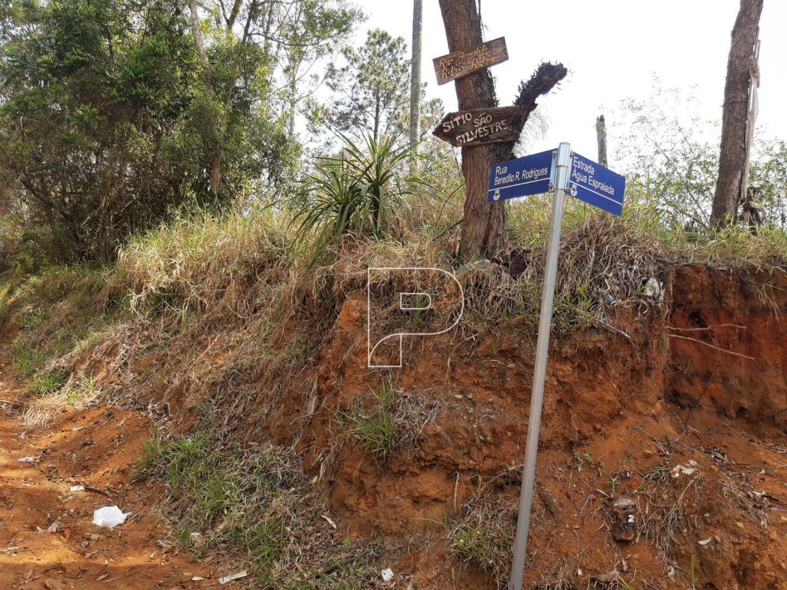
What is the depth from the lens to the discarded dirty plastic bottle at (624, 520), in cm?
300.6
